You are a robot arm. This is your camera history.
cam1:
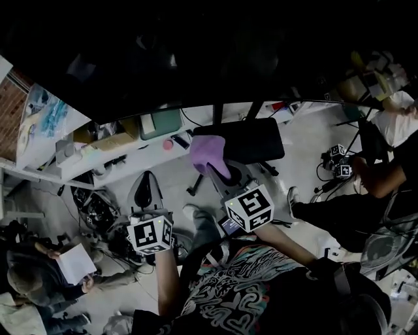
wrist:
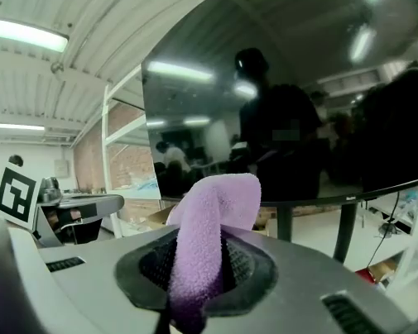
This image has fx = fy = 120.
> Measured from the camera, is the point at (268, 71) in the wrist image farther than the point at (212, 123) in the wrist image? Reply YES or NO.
NO
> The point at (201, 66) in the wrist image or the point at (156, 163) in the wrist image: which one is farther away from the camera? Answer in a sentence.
In terms of distance to the camera, between the point at (201, 66) in the wrist image and the point at (156, 163) in the wrist image the larger belongs to the point at (156, 163) in the wrist image.
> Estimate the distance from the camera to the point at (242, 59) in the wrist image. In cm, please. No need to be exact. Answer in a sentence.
The point at (242, 59) in the wrist image sits 26 cm from the camera.
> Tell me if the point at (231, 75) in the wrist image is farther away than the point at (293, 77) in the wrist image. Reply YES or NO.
YES
